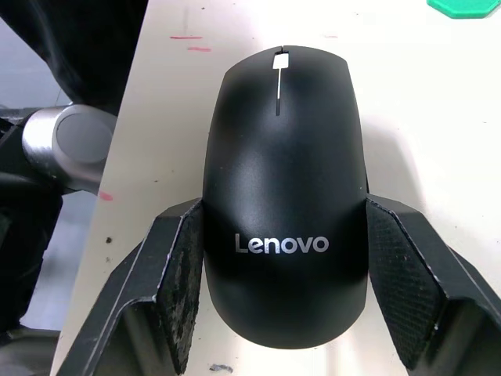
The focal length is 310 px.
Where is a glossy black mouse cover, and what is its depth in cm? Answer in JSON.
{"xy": [286, 182], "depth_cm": 8.7}
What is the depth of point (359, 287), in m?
0.089
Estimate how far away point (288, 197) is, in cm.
8.6
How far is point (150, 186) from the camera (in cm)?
15.8
